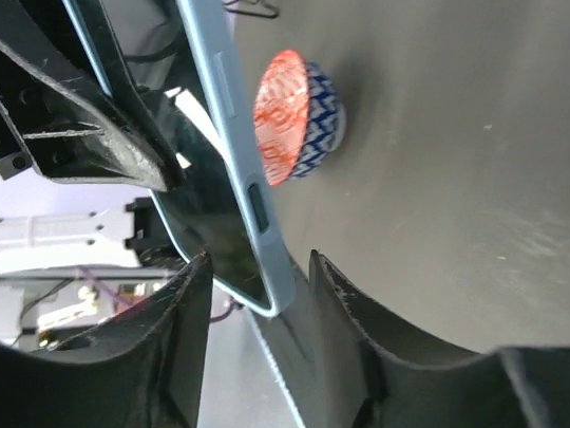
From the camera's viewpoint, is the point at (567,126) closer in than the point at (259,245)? No
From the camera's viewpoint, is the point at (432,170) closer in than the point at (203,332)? No
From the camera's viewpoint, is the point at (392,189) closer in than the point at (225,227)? No
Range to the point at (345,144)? About 36.4 cm
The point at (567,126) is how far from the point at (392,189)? About 12.6 cm
